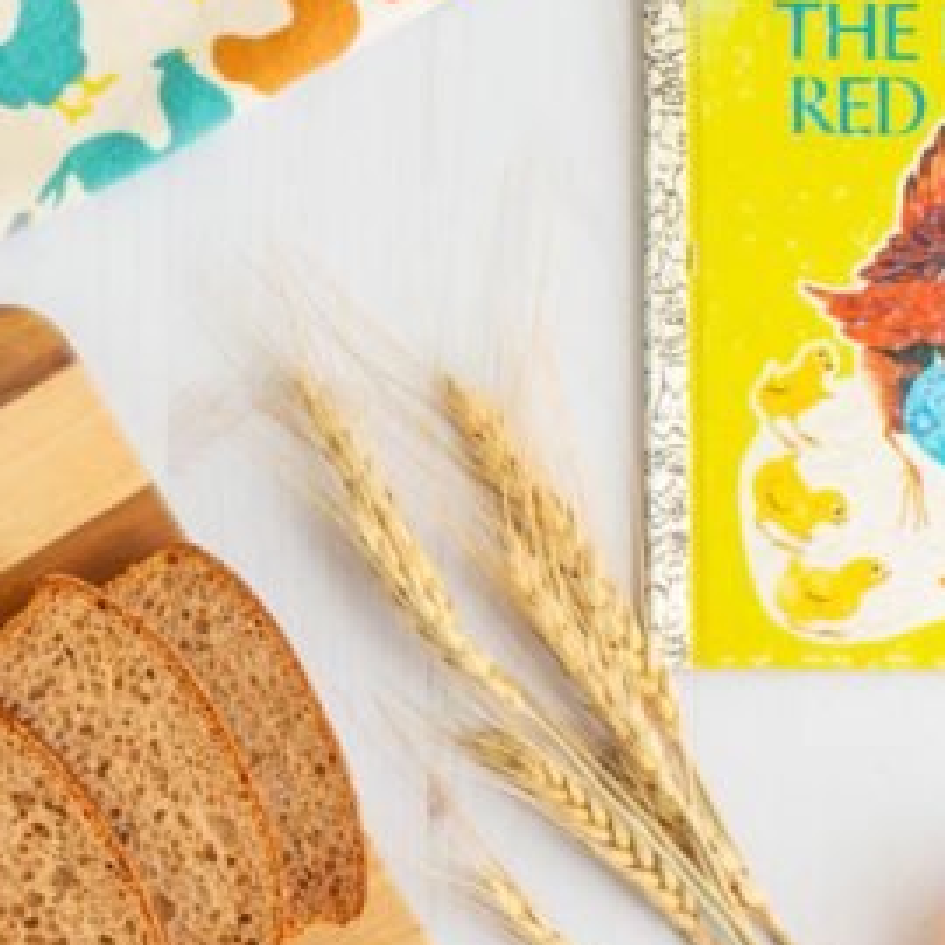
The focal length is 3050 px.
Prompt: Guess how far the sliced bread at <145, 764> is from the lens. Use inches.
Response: approximately 30.7 inches

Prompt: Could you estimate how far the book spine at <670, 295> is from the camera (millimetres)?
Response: approximately 823 millimetres

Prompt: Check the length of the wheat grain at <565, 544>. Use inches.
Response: approximately 4.4 inches

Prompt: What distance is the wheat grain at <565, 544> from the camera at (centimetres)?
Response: approximately 80.9 centimetres

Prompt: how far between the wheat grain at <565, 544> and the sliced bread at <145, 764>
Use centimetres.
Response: approximately 12.7 centimetres

